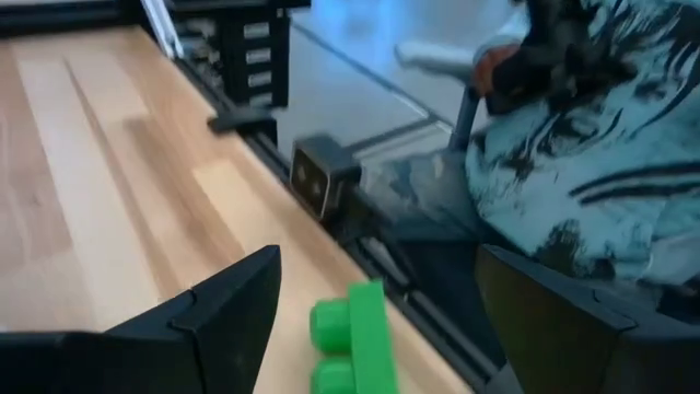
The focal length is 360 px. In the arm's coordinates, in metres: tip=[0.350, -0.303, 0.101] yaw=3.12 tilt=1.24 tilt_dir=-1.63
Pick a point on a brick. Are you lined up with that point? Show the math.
Brick: at (352, 339)
Where the gripper would land if it went straight down: (362, 367)
Gap right in the image ≈ -0.004 m
Gap up in the image ≈ 0.012 m
Image right, in the arm's axes = (cos(yaw), sin(yaw)) = (cos(3.12), sin(3.12)) = (-1.000, 0.022)
Image up, in the arm's axes = (-sin(yaw), cos(yaw)) = (-0.022, -1.000)
Move = gap right × image right + gap up × image up = -0.004 × (-1.000, 0.022) + 0.012 × (-0.022, -1.000) = (0.004, -0.012) m
New position = tip + move = (0.350, -0.303) + (0.004, -0.012) = (0.354, -0.315) m
Length of the move = √(0.004² + (-0.012)²) = 0.013 m
Lined up (within 0.02 m)? 0.013 < 0.02, so yes
